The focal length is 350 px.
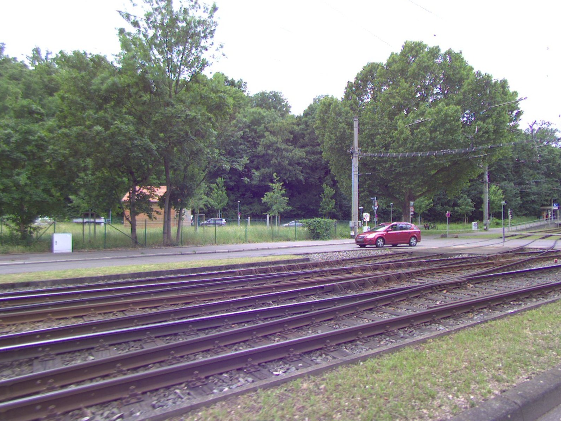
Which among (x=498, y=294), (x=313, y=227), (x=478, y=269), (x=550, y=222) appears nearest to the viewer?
(x=498, y=294)

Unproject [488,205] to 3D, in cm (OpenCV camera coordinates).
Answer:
(3919, -89, 6719)

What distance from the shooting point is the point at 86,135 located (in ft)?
52.2

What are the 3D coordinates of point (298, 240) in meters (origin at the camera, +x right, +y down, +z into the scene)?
(1.27, 2.11, 24.95)

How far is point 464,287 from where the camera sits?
842cm

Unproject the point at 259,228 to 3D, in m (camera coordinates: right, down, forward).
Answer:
(-1.65, 1.37, 27.06)

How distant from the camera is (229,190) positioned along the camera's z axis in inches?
2322

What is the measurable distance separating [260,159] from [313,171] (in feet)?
31.6

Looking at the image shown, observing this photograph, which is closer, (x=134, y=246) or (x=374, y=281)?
(x=374, y=281)

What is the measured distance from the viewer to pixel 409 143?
3750 cm

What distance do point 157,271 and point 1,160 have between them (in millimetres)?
14686

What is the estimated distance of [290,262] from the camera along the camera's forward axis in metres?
11.6

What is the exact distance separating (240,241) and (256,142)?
39265 millimetres

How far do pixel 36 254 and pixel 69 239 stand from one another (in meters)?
1.91

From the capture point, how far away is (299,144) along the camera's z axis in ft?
208

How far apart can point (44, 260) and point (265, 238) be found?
48.6ft

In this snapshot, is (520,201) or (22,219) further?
(520,201)

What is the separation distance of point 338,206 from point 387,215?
9.62 metres

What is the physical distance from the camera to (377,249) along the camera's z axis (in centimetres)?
1740

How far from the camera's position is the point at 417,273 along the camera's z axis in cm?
1068

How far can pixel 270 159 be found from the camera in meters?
56.1

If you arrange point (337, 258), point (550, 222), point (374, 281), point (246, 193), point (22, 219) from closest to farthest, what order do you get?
point (374, 281)
point (337, 258)
point (22, 219)
point (246, 193)
point (550, 222)
